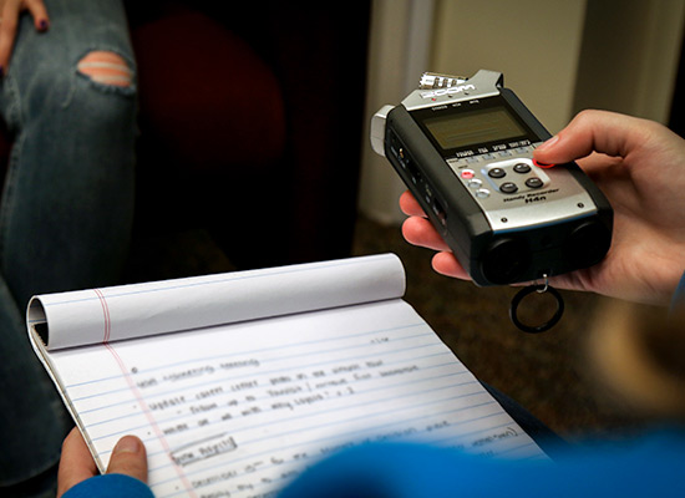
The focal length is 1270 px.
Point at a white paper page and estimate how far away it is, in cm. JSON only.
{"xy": [214, 299], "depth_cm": 68.2}
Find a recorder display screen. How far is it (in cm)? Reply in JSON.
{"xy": [473, 127], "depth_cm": 71.0}
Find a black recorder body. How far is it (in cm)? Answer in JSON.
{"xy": [493, 182], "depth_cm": 67.4}
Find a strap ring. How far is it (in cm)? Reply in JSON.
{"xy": [542, 325], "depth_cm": 70.1}
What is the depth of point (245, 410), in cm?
63.2
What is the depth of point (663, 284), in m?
0.72
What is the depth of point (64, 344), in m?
0.65
